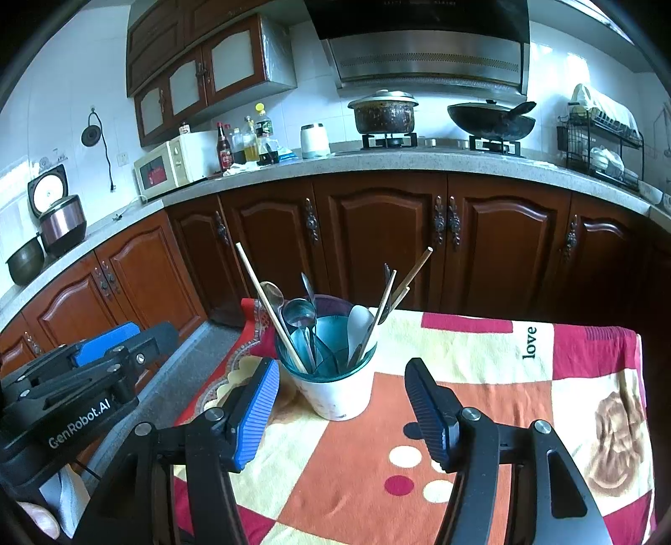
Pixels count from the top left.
Input: Need depth of the cup at pixel (335,390) from the camera.
Options: 22.3 in | 7.5 in | 10.8 in | 15.5 in
Output: 10.8 in
Input: the spot at (242,203) or the desk at pixel (482,364) nearer to camera
Options: the spot at (242,203) | the desk at pixel (482,364)
Output: the desk at pixel (482,364)
Input: Can you measure the spot at (170,316) to the desk at pixel (482,364)?
Options: 77.4 in | 51.9 in
Output: 51.9 in
Input: What depth does the camera see the spot at (166,314) at?
Options: 42.9 in | 22.9 in
Output: 42.9 in
